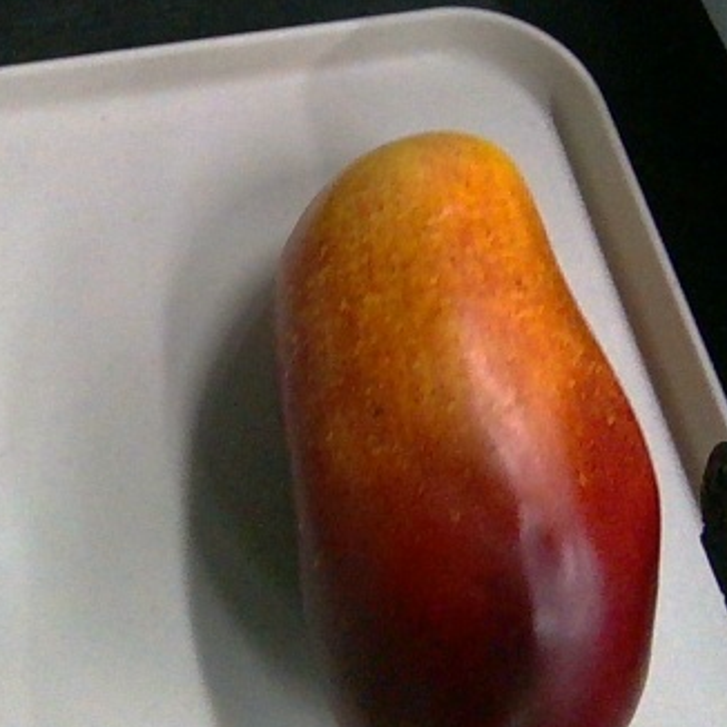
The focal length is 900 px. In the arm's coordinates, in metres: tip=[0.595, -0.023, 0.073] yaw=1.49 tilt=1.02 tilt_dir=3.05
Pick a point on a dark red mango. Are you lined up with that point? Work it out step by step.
Dark red mango: pixel (469, 473)
Going straight down, the gripper lands at: (318, 550)
Error right in the picture: about 0.022 m
Error up in the picture: about 0.009 m
Picture right, in the arm's axes = (cos(yaw), sin(yaw)) = (cos(1.49), sin(1.49)) = (0.081, 0.997)
Picture up, in the arm's axes = (-sin(yaw), cos(yaw)) = (-0.997, 0.081)
Move = error right * picture right + error up * picture up = 0.022 * (0.081, 0.997) + 0.009 * (-0.997, 0.081) = (-0.007, 0.023) m
Target = tip + move = (0.595, -0.023) + (-0.007, 0.023) = (0.588, 0.000) m
Distance to move = sqrt((-0.007)^2 + 0.023^2) = 0.024 m
Lined up (within 0.02 m)? 0.024 >= 0.02, so no
